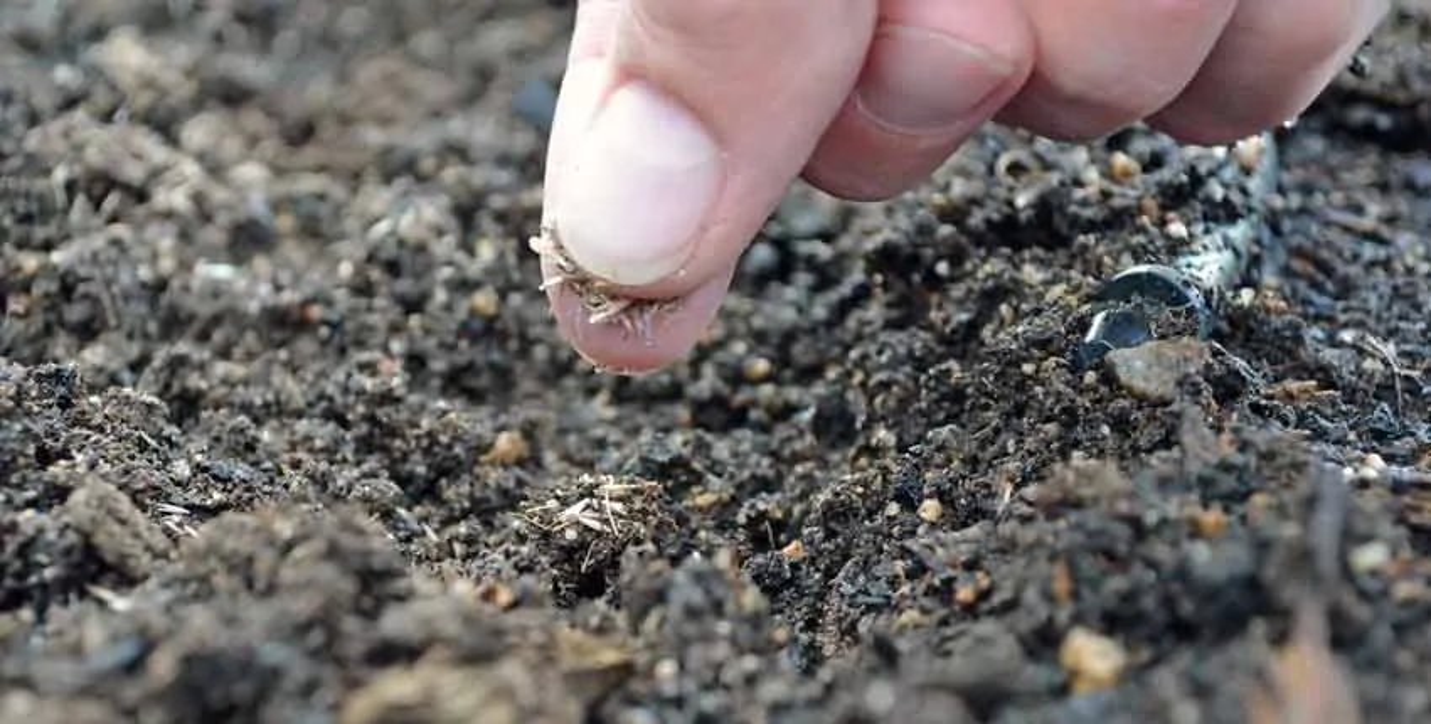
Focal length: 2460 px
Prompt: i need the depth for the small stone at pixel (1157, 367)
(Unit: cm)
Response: 30.0cm

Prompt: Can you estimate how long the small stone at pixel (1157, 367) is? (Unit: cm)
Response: 1.2cm

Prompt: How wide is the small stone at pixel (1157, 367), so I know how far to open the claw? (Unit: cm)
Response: 0.7cm

